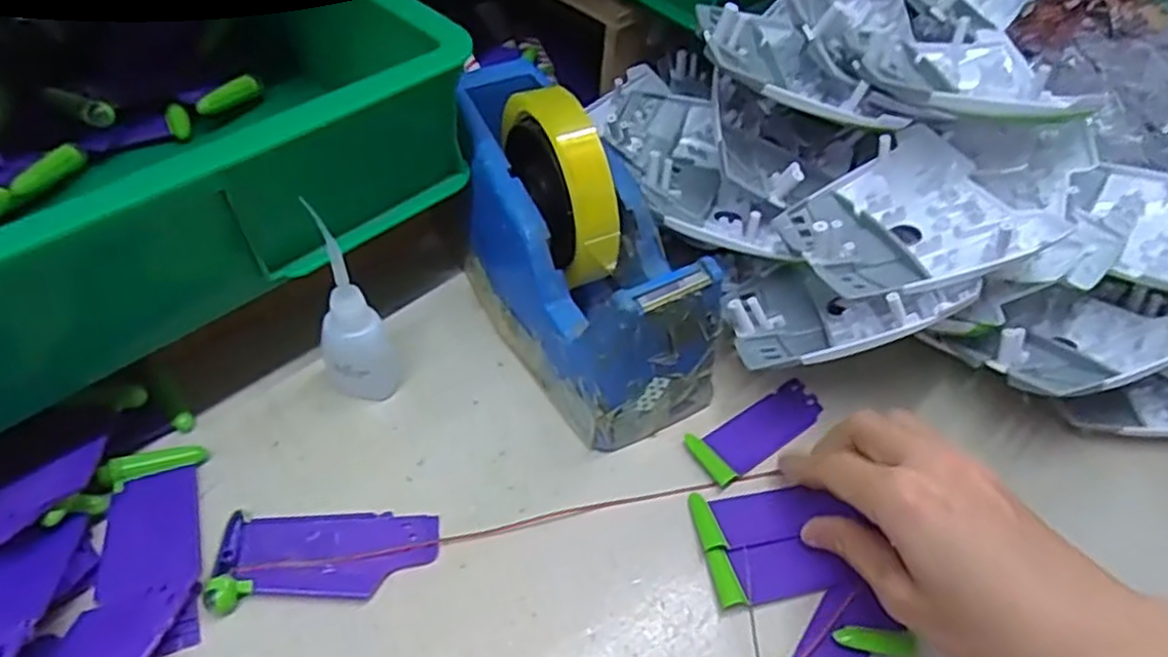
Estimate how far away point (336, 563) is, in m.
0.309
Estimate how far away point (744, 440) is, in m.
0.373
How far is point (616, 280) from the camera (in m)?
0.339
